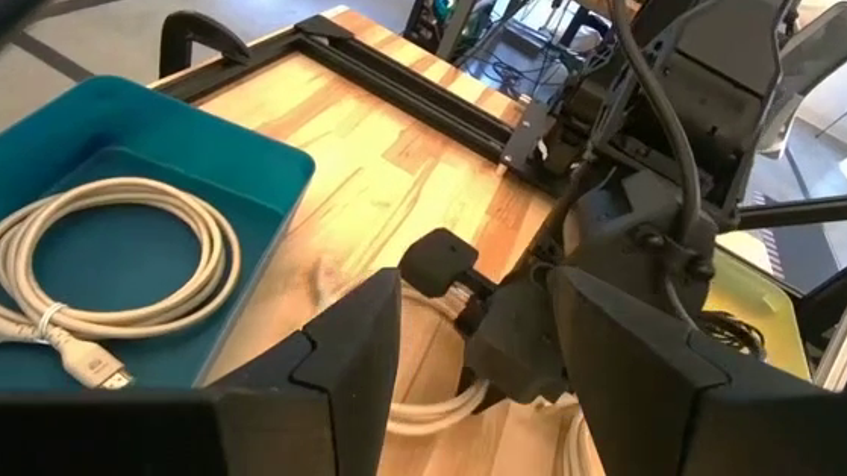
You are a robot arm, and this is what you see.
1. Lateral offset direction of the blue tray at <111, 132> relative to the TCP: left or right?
Left, that's it.
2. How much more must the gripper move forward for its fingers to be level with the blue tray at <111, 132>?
Estimated 306 mm.
